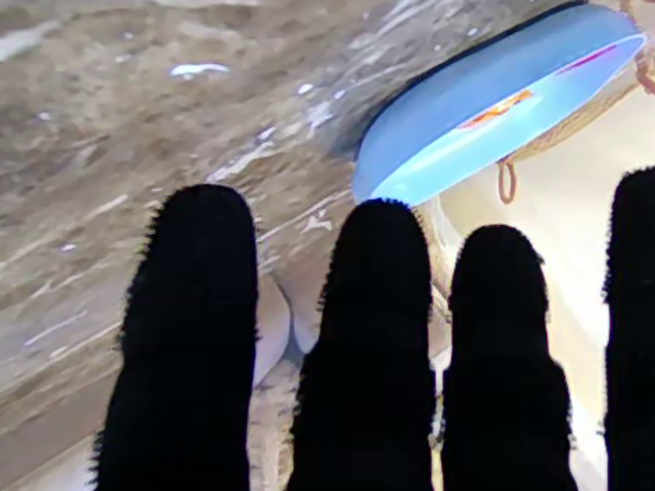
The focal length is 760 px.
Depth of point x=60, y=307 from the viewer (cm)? 31.4 cm, roughly.
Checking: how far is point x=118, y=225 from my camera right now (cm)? It's about 25.4 cm away.
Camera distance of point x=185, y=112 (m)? The camera is 0.198 m from point x=185, y=112.
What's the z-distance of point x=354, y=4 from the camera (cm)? 18.5 cm, roughly.
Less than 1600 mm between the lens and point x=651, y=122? yes
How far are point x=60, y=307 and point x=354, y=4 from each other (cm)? They're about 18.5 cm apart.
